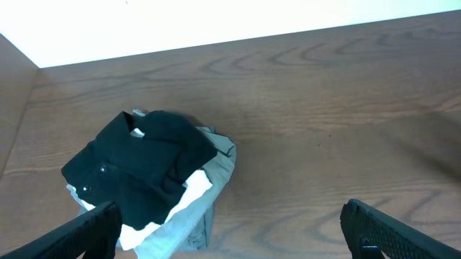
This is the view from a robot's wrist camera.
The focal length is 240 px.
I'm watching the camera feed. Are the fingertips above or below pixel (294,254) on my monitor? above
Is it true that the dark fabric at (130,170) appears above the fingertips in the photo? yes
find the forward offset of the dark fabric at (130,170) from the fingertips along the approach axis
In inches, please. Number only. 10.2
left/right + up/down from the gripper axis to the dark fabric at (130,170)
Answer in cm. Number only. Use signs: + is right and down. (-17.4, 16.7)
